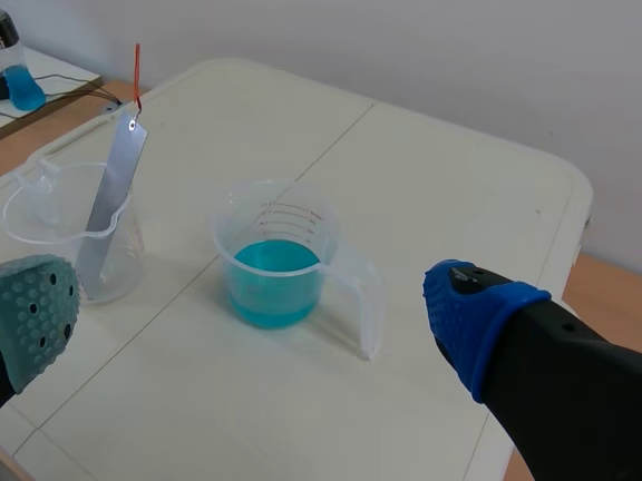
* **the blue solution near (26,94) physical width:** 6 centimetres
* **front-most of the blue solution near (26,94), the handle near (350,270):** the handle
